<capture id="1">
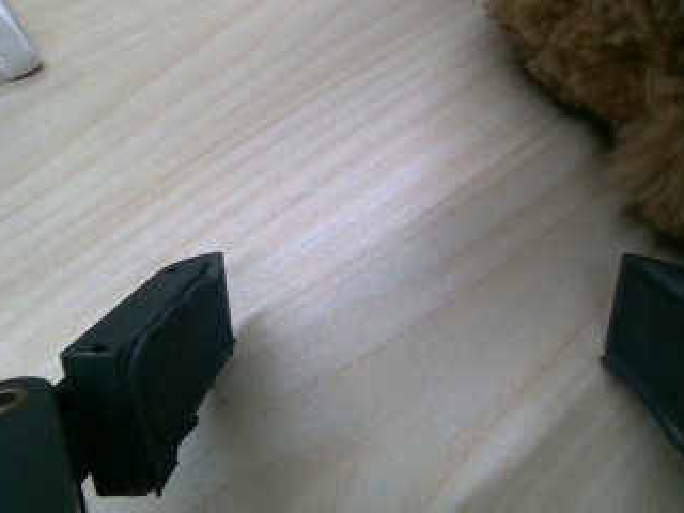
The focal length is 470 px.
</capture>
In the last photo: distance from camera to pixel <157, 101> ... 142 mm.
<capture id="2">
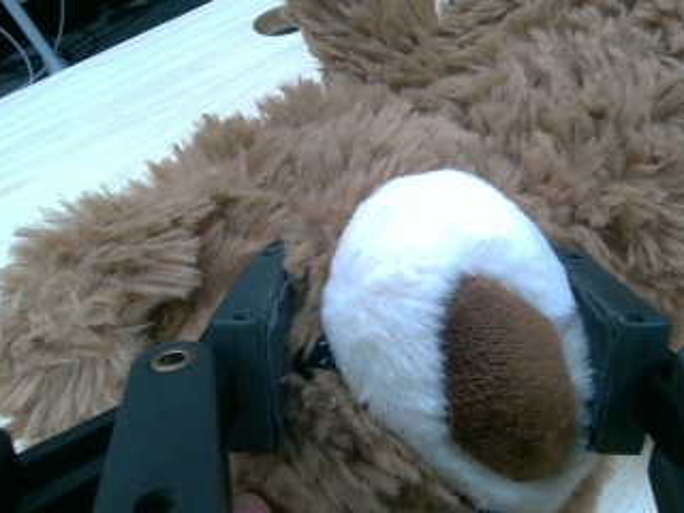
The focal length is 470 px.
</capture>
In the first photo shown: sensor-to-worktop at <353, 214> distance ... 118 mm.
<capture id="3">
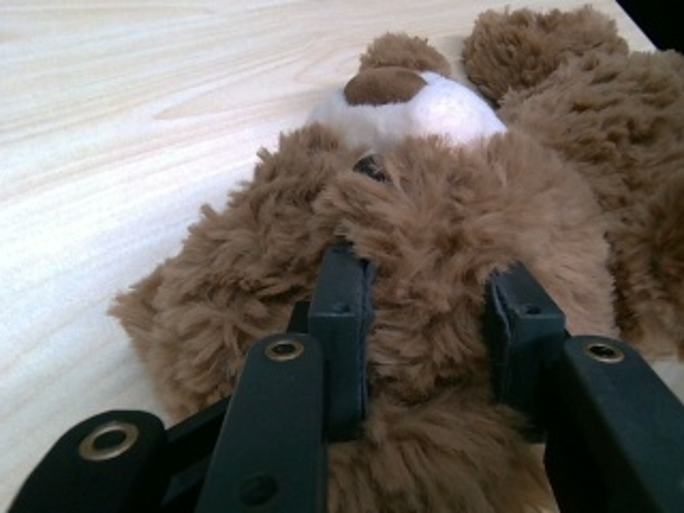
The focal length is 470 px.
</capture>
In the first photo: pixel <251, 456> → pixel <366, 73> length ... 110 mm.
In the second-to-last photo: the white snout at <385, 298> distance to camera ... 84 mm.
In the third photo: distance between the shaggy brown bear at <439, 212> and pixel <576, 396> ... 46 mm.
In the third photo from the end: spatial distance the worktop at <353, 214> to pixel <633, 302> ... 65 mm.
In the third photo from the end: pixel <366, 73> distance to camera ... 141 mm.
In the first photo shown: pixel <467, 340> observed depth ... 100 mm.
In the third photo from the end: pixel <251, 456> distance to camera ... 93 mm.
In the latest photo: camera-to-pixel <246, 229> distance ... 119 mm.
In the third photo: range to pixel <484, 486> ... 76 mm.
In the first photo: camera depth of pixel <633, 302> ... 78 mm.
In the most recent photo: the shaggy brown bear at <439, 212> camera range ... 96 mm.
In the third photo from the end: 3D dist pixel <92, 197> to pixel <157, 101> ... 36 mm.
